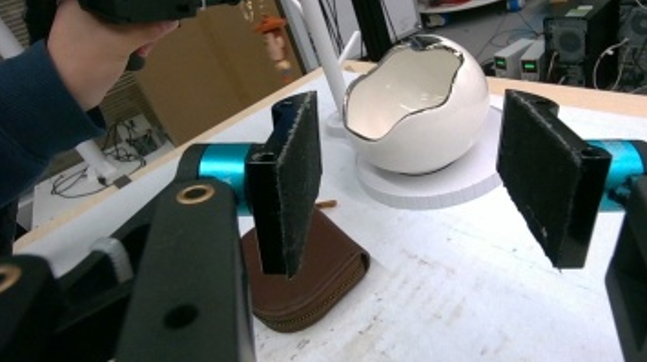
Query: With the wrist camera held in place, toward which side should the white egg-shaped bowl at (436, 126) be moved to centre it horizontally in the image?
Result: left
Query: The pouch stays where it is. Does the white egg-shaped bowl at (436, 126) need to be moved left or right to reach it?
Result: left
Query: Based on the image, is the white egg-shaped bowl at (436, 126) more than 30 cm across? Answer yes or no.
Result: No.
